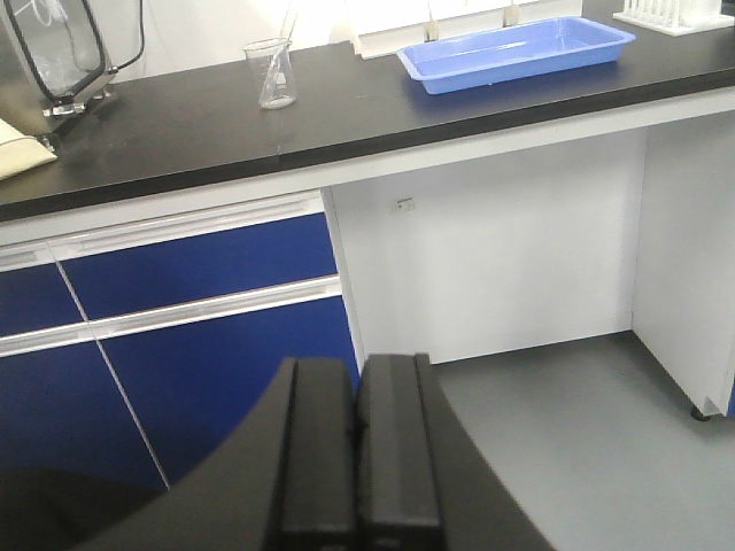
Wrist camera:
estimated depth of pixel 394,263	126.7cm
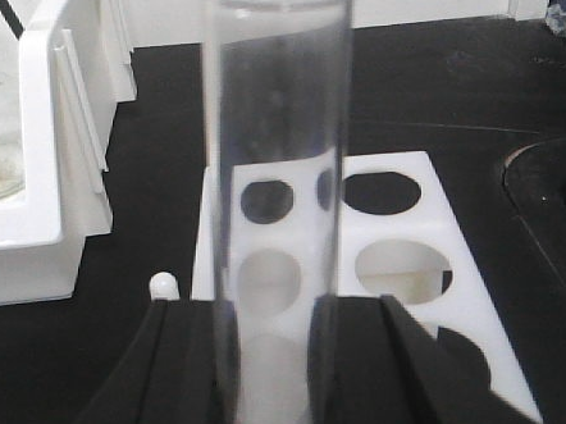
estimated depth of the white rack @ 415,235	31.3cm
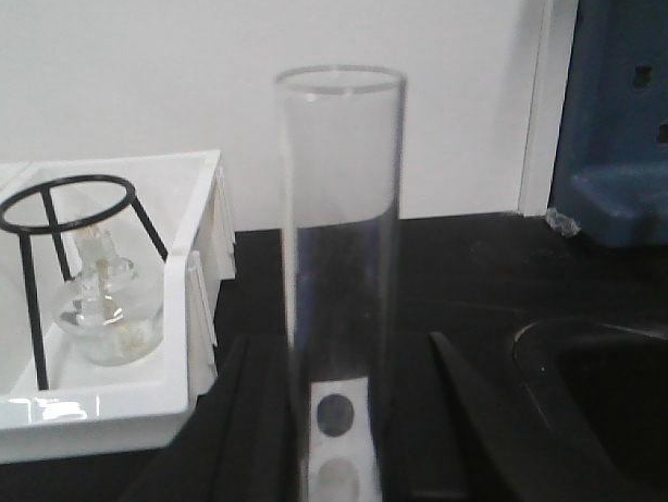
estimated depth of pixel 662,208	46.8cm
